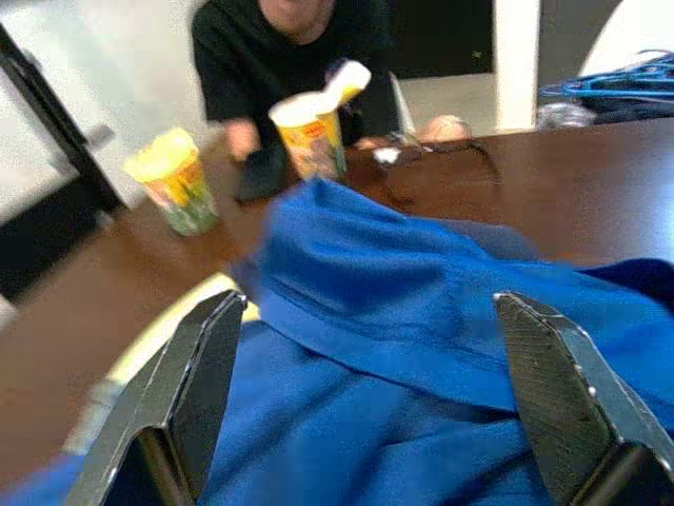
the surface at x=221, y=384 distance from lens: 91 millimetres.
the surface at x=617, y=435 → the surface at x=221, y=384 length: 73 millimetres.
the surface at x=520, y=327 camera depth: 99 millimetres.
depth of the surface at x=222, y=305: 97 millimetres.
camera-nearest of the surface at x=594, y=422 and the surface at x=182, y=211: The surface at x=594, y=422.
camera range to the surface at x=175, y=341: 83 millimetres.
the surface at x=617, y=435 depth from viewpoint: 68 millimetres.
